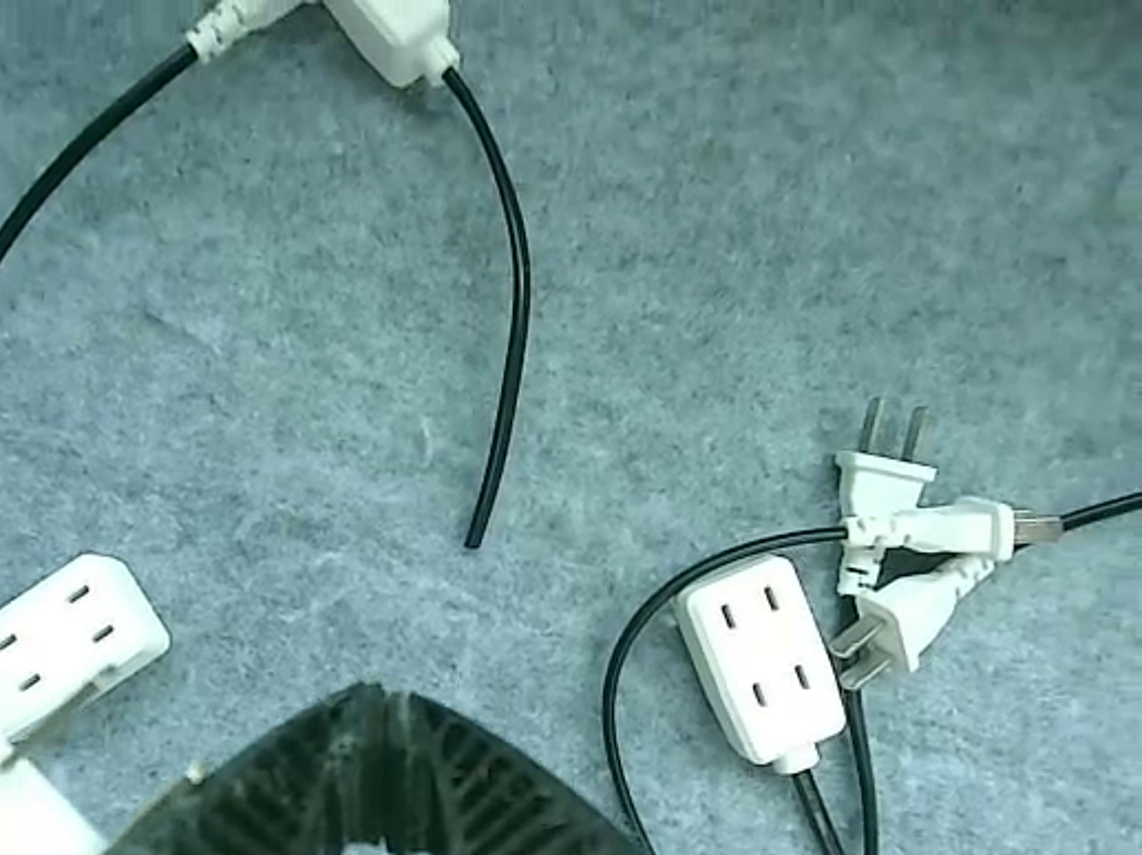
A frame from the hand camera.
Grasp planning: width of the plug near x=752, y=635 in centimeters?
3.2 cm
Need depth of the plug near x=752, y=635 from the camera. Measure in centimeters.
25.4 cm
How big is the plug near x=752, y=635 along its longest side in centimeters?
5.9 cm
